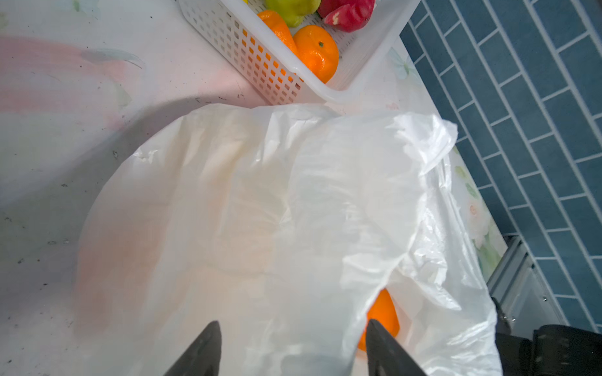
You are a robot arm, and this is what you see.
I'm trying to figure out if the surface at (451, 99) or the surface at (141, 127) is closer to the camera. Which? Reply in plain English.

The closer one is the surface at (141, 127).

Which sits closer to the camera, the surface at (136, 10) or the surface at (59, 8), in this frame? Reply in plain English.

Looks like the surface at (59, 8).

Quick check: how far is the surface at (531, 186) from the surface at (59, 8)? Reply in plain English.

roughly 822 mm

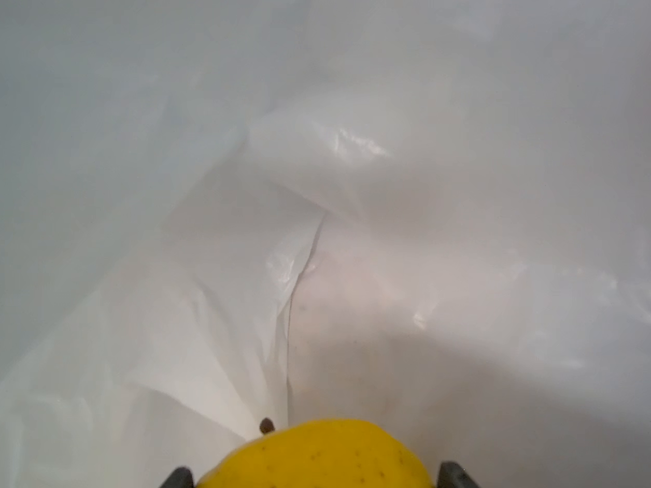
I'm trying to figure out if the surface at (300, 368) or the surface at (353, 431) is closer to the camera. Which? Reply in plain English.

The closer one is the surface at (353, 431).

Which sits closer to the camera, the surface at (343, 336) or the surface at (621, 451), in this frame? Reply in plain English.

Looks like the surface at (621, 451).

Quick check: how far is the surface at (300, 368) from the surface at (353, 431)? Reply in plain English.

roughly 70 mm

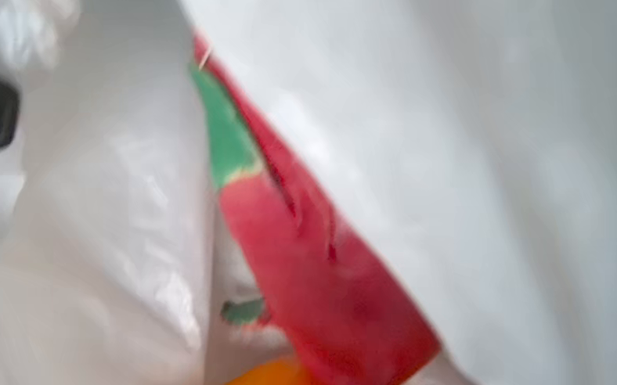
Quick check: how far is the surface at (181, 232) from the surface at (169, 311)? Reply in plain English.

roughly 29 mm

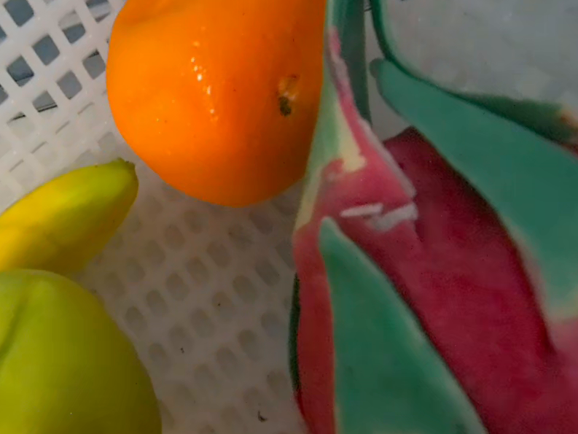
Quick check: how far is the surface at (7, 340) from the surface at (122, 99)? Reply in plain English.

roughly 69 mm

